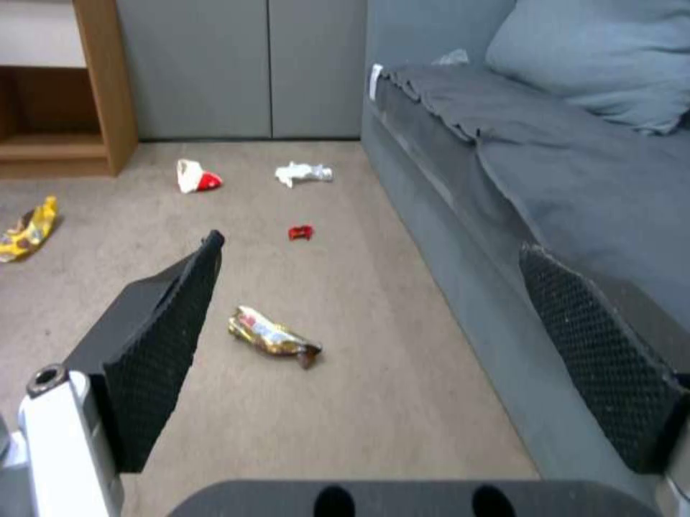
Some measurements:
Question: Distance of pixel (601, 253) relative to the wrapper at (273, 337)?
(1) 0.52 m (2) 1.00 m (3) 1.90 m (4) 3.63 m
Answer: 1

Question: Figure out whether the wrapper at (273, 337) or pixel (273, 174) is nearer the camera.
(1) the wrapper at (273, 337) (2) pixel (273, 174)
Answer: 1

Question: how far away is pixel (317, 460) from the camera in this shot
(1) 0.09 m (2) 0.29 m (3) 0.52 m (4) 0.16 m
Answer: 3

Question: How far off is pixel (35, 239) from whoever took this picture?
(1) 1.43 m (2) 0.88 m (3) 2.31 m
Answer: 2

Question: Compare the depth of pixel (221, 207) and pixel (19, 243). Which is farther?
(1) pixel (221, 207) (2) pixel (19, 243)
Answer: 1

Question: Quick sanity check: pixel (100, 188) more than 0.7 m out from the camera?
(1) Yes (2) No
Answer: 1

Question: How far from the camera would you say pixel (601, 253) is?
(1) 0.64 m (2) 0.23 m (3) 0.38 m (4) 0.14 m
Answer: 3

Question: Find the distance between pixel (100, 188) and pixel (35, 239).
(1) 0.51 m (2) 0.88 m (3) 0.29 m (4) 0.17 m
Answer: 3

